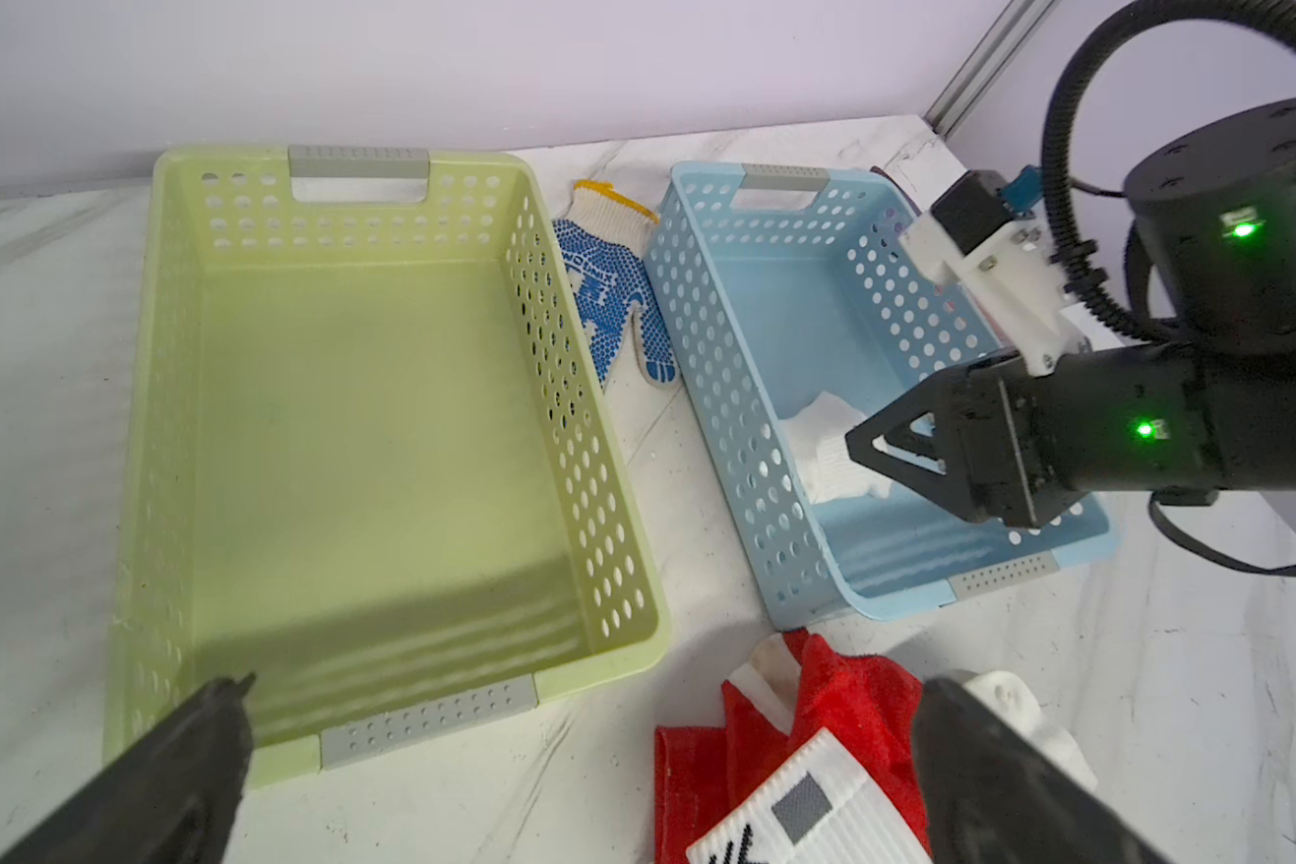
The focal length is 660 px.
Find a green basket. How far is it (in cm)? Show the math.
Position in the image: (384, 543)
Edge pixels: (385, 749), (397, 149)
Span in the image = sqrt((397 - 385)^2 + (749 - 149)^2) = 600 px
Real span: about 29.3 cm
Distance = focal length * real span / span in the image = 660 * 29.3 / 600 = 32.2 cm
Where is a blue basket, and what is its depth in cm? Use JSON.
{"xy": [797, 306], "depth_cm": 54.4}
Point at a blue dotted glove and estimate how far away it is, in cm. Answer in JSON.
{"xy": [607, 219], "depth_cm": 52.6}
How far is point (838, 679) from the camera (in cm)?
30.5
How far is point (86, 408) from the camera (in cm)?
35.1
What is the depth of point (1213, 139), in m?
0.229
